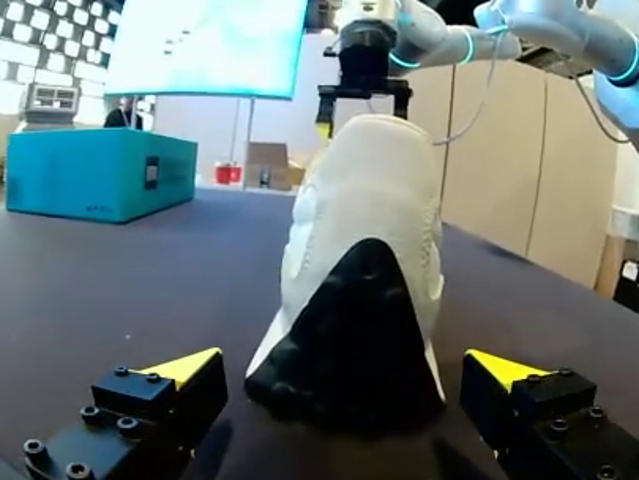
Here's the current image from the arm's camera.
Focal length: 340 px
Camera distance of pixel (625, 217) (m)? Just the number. 1.92
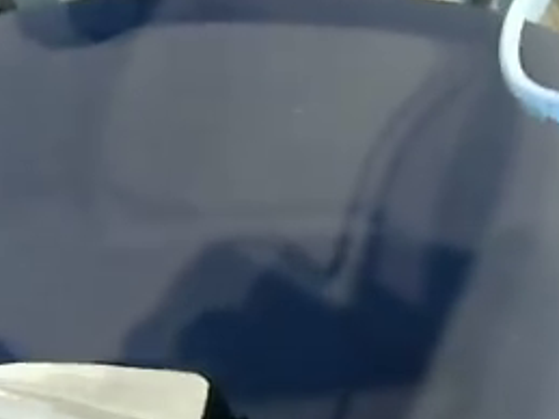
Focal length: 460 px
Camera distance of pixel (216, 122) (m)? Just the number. 0.36
